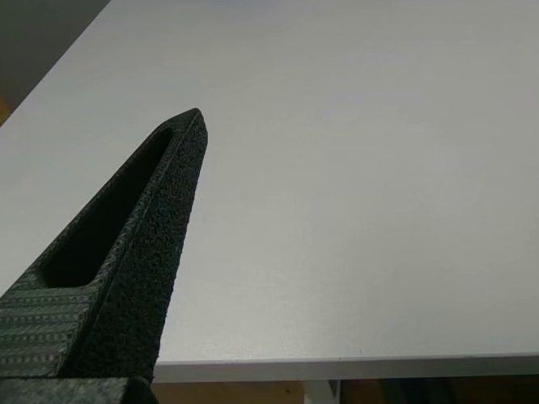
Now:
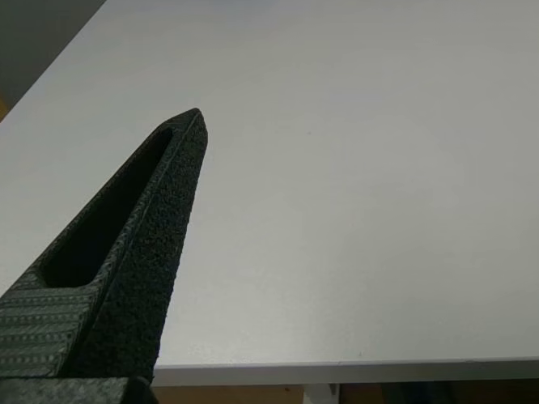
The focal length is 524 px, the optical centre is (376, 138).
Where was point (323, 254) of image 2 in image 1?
[323, 252]
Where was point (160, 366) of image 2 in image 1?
[161, 363]
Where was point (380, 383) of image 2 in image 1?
[380, 380]
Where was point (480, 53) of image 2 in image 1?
[479, 53]
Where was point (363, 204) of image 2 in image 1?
[363, 203]
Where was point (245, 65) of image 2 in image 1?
[246, 66]
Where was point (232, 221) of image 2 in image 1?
[233, 220]
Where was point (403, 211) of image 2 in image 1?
[402, 210]
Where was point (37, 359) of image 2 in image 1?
on the gripper
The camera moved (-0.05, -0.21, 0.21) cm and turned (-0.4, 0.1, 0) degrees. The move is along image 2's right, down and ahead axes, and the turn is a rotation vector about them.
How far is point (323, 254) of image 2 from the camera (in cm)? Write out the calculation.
In image 1: (323, 252)
Lens distortion: small
Without the rotation = (323, 252) rotated by (0.4, -0.1, 0) degrees = (322, 248)
Disparity in y = 248 - 254 = -6 px, too small to triangulate
Depth ≈ 25.8 cm
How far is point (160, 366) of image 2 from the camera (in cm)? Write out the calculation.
In image 1: (161, 363)
Lens distortion: small
Without the rotation = (161, 363) rotated by (0.4, -0.1, 0) degrees = (161, 359)
Disparity in y = 359 - 366 = -7 px, too small to triangulate
Depth ≈ 22.2 cm
